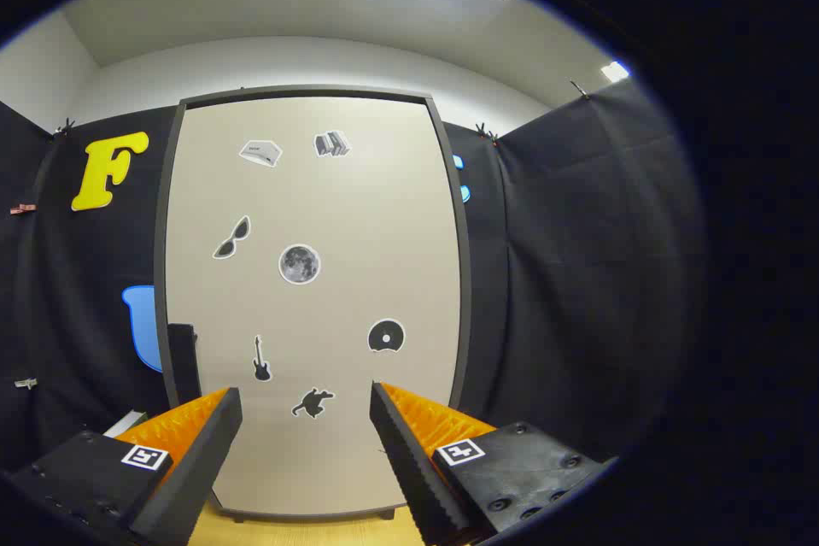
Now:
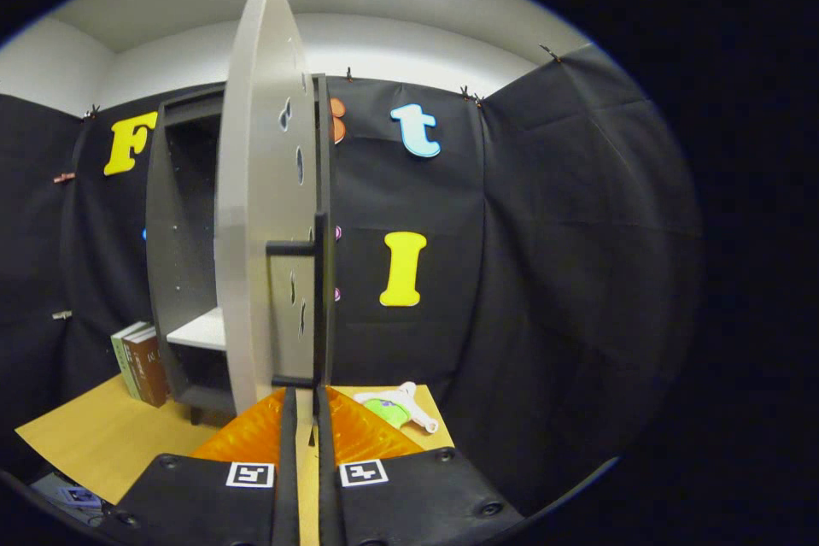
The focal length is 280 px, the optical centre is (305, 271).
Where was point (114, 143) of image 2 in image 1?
[88, 170]
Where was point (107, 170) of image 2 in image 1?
[75, 204]
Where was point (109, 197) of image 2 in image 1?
[76, 240]
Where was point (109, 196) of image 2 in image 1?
[76, 238]
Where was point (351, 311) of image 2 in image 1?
hidden
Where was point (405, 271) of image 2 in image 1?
hidden
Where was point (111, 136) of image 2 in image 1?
[84, 159]
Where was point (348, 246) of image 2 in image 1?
hidden
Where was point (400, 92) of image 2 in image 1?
hidden
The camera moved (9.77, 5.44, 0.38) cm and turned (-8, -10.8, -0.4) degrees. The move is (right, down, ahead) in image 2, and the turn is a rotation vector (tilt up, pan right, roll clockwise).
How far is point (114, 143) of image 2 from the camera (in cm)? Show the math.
In image 1: (88, 170)
Lens distortion: too large to triangulate
Depth ≈ 73.3 cm
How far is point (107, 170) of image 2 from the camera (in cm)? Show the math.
In image 1: (75, 204)
Lens distortion: too large to triangulate
Depth ≈ 74.6 cm
